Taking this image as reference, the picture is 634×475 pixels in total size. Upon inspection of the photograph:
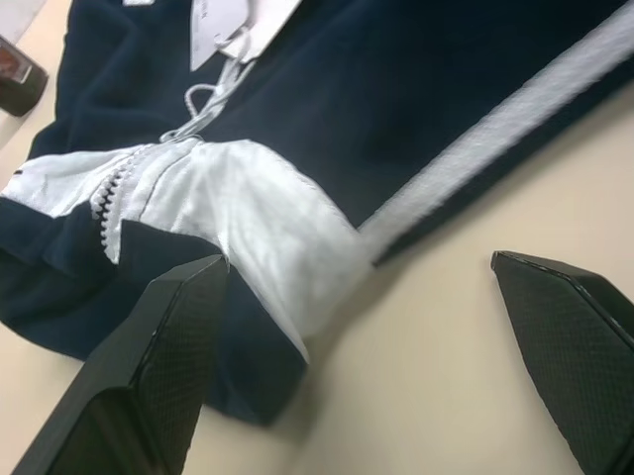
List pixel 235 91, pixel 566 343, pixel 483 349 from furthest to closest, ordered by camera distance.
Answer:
pixel 235 91
pixel 483 349
pixel 566 343

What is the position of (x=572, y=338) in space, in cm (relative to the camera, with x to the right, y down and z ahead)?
(4.7, 1.8, 7.1)

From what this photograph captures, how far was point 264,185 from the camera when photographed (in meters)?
0.11

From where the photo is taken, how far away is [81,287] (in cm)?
15.3

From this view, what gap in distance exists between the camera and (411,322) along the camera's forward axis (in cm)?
11.1

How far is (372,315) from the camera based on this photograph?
11.7 cm

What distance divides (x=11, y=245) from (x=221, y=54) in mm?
126

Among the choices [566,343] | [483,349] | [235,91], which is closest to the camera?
[566,343]

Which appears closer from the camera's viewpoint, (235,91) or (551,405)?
(551,405)

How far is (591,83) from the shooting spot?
3.68 inches

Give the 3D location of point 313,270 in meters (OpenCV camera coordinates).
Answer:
(-0.001, 0.008, 0.101)

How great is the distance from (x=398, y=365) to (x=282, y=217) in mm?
53

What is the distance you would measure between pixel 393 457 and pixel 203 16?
0.724 ft

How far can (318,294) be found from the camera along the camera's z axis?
0.10m

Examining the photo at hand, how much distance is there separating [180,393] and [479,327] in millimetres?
75

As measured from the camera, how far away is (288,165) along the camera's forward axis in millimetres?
109

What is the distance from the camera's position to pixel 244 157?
115 mm

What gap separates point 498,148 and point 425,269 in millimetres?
38

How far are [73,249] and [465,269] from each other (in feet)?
0.44

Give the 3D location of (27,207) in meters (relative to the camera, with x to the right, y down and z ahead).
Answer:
(-0.129, -0.014, 0.171)

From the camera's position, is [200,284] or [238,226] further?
[238,226]

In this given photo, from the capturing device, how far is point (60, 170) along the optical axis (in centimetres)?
17.8
